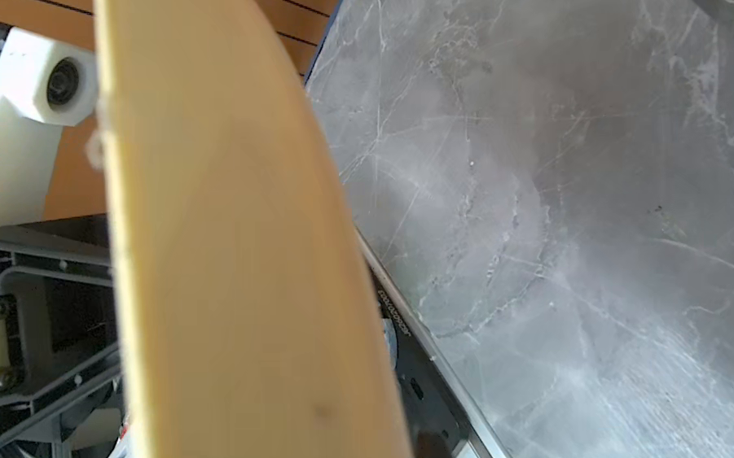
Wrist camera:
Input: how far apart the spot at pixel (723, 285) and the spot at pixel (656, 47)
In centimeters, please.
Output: Roughly 12.0 cm in a straight line.
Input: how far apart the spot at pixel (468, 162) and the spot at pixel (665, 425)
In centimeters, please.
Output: Roughly 18.6 cm in a straight line.
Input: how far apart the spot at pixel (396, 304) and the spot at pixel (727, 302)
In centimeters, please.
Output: Roughly 22.8 cm in a straight line.
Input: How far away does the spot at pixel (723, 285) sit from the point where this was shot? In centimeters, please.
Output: The spot at pixel (723, 285) sits about 26.4 cm away.
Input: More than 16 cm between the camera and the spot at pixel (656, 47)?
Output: yes
